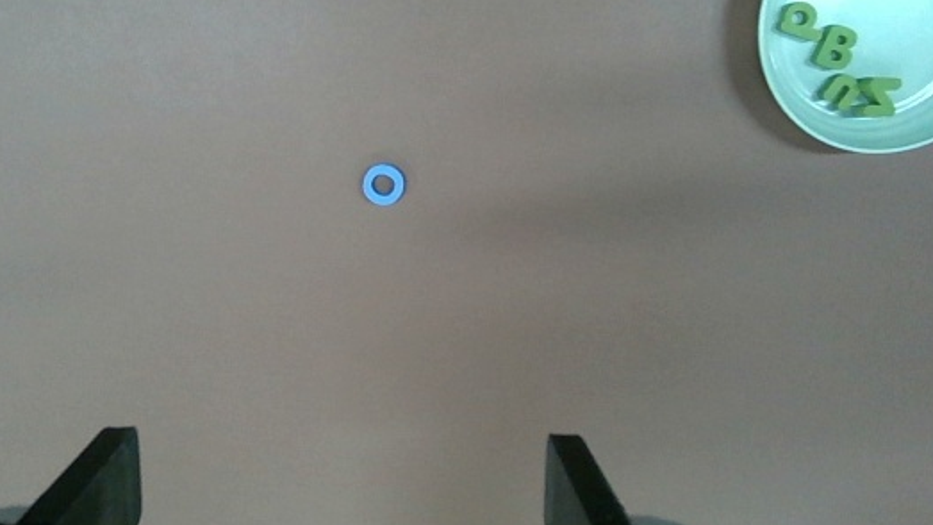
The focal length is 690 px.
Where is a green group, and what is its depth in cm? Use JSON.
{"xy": [864, 95], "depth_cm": 52.1}
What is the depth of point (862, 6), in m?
0.51
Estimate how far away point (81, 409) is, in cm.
60.8
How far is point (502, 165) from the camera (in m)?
0.55
